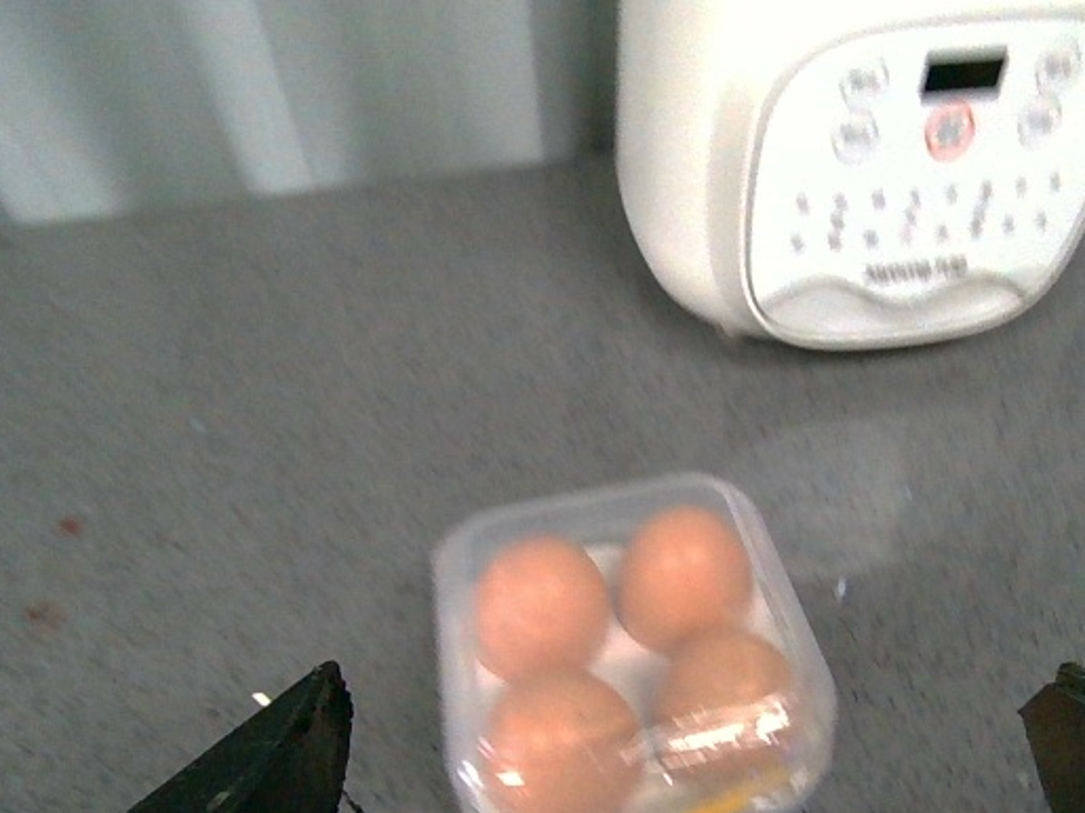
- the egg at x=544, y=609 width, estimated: 0.037 meters
